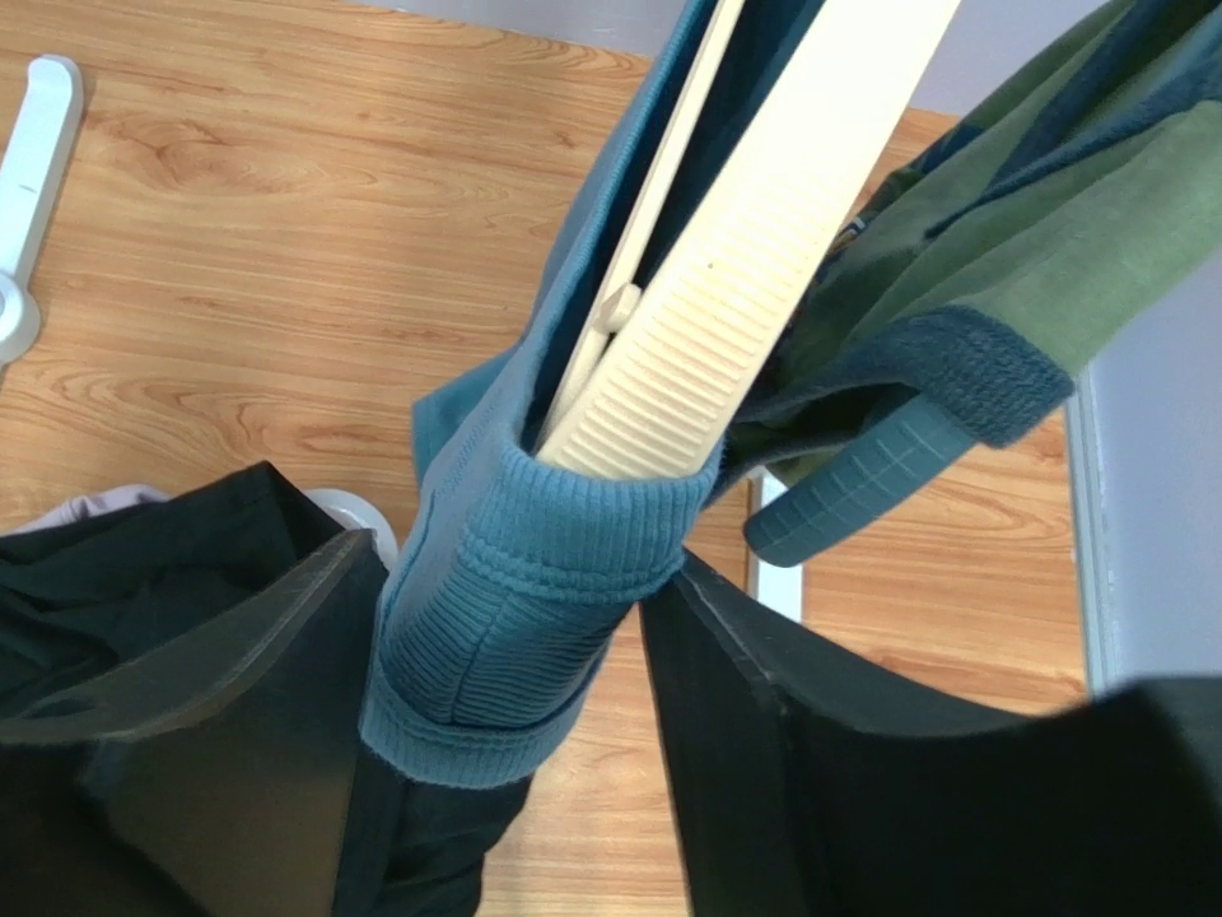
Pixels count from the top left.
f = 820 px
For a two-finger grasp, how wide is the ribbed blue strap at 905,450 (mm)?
15 millimeters, roughly.
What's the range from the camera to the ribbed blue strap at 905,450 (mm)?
About 153 millimeters.
